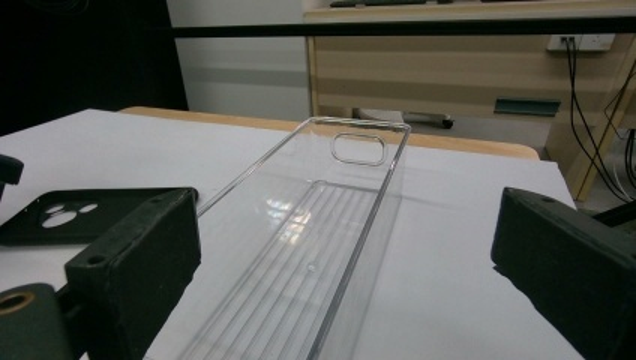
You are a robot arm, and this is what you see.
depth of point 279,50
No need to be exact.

153 centimeters

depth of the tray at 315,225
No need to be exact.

29 centimeters

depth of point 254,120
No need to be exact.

61 centimeters

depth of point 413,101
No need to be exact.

143 centimeters

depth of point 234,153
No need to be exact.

44 centimeters

